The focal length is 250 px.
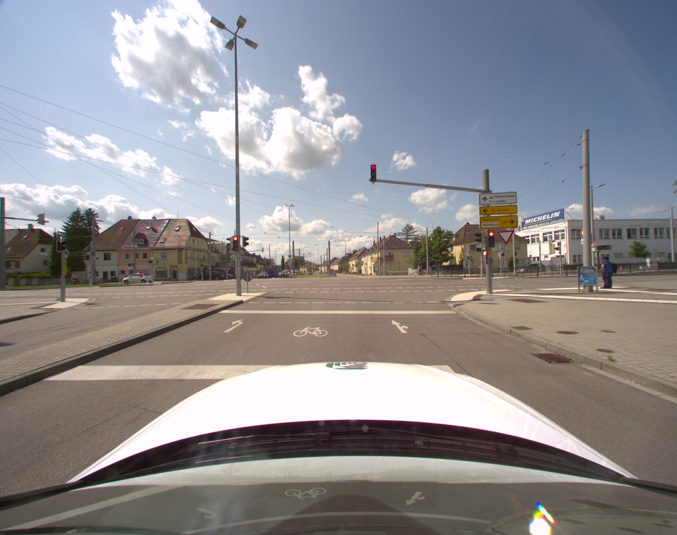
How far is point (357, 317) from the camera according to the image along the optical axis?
7.83 meters

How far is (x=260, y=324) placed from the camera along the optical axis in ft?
22.6

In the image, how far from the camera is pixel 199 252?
177 ft

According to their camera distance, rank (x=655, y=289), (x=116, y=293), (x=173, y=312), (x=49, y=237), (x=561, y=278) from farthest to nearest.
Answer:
(x=49, y=237) > (x=561, y=278) > (x=116, y=293) > (x=655, y=289) > (x=173, y=312)

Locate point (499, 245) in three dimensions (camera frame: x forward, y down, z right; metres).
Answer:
(48.68, -3.88, 29.98)

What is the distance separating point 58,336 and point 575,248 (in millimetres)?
69344

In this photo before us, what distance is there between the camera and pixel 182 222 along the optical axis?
52.7m

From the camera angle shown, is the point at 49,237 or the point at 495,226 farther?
the point at 49,237

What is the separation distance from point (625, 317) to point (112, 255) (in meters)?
65.7

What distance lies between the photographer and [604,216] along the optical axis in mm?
56519

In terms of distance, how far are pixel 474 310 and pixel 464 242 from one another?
44.6m

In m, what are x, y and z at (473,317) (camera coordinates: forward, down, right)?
(7.65, 1.54, 3.92)

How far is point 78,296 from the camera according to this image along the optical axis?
641 inches

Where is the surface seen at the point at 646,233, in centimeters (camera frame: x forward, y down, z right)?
(5520, -699, 6601)

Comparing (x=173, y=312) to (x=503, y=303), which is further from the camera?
(x=503, y=303)

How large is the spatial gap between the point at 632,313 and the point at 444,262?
170 ft

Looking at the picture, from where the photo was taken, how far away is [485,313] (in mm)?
7671

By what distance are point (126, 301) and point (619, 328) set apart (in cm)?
1875

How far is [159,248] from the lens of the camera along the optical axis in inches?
1878

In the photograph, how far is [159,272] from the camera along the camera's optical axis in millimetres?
50198

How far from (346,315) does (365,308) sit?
1640mm

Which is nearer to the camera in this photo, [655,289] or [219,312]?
[219,312]

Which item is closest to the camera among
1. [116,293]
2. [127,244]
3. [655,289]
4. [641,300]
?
[641,300]
